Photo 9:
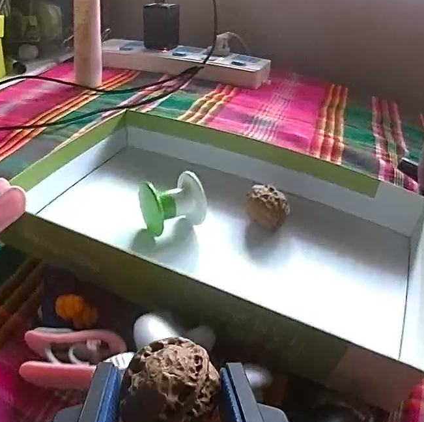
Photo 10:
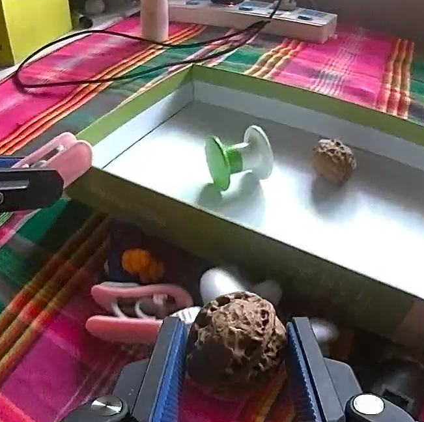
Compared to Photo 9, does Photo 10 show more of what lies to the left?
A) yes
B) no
A
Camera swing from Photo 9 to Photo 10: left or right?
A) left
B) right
A
